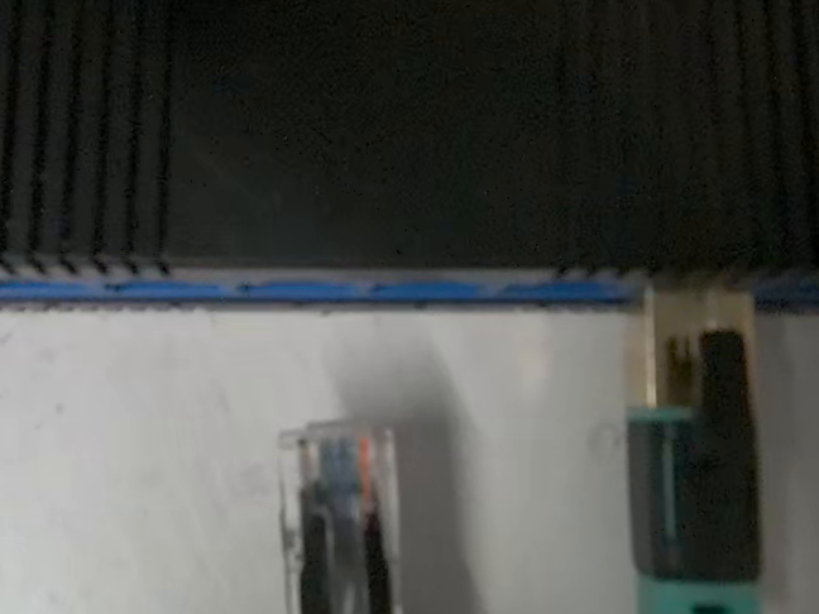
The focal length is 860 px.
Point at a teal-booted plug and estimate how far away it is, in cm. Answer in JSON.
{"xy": [694, 421], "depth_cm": 9.0}
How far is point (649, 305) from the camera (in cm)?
9.3
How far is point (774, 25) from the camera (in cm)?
8.8
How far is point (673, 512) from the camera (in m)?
0.089
